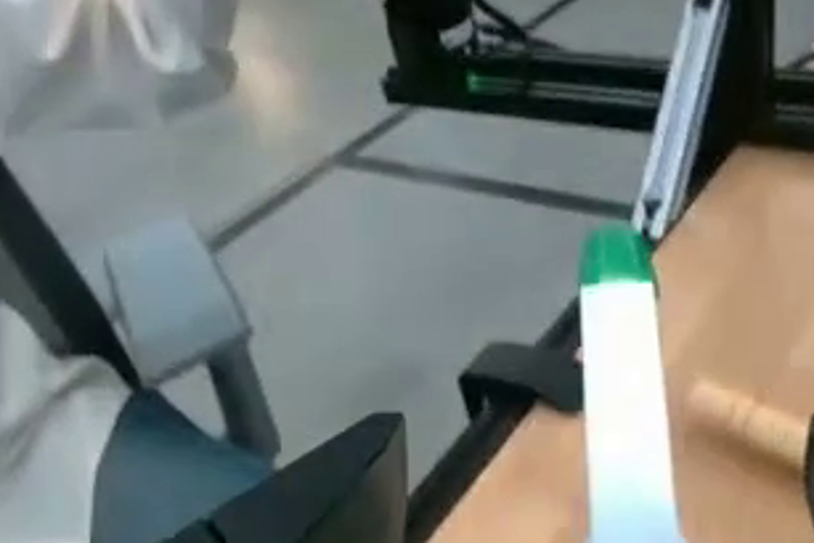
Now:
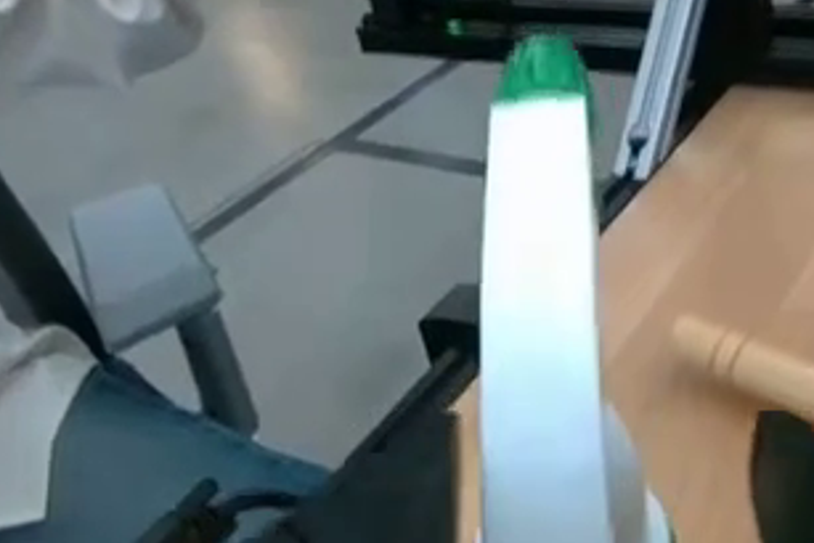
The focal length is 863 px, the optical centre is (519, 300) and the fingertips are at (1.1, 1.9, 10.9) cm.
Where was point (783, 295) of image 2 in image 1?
[787, 357]
